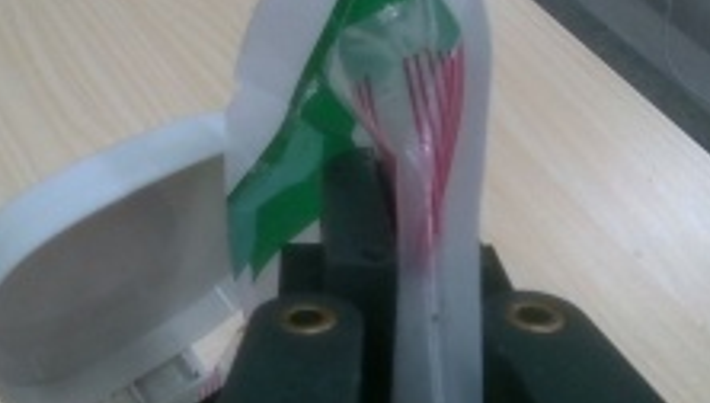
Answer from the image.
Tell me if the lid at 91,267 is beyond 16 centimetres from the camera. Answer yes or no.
no

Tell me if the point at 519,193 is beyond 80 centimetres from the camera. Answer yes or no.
no

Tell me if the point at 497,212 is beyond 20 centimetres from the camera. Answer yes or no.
yes

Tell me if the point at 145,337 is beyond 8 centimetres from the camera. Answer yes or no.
yes

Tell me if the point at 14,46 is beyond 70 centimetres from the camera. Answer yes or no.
no

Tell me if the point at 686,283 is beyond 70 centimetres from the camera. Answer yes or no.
no

